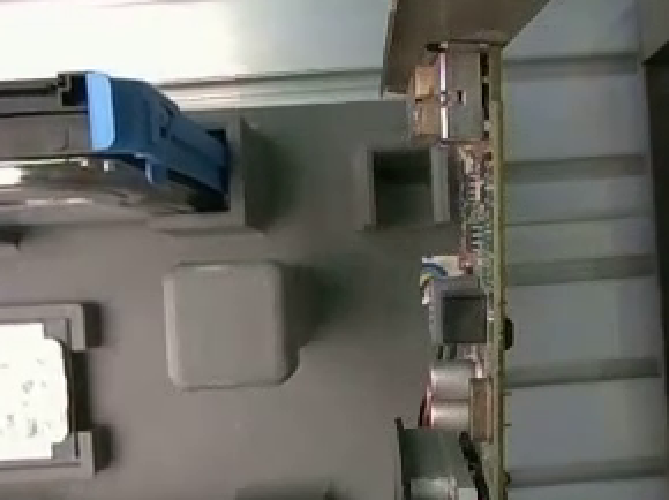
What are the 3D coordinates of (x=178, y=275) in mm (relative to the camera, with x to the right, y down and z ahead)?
(-35, 6, 211)

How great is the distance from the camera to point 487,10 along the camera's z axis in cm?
13.1

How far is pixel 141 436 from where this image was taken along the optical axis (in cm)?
35.3

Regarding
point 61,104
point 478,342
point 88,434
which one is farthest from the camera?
point 88,434

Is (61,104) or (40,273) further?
(40,273)

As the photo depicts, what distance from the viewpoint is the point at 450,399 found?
6.20 inches

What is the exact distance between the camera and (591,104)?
349 mm

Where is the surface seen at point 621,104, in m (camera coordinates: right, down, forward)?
(0.112, -0.057, 0.348)

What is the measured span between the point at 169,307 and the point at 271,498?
158 millimetres

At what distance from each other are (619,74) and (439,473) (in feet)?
0.812

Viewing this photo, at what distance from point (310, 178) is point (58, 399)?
0.124 metres

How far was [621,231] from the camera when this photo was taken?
34.8 cm

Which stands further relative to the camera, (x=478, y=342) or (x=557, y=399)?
(x=557, y=399)

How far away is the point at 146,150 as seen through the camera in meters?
0.209

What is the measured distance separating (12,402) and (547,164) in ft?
0.720

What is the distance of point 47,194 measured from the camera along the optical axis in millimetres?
233

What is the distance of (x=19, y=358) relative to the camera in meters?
0.341

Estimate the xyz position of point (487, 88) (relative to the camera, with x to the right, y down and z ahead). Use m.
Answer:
(0.024, -0.025, 0.144)

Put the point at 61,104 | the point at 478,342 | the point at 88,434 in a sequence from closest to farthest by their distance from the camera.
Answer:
the point at 478,342 → the point at 61,104 → the point at 88,434

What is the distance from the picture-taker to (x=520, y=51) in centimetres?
35.3

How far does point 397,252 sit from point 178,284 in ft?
0.496

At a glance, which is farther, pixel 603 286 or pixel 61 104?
pixel 603 286
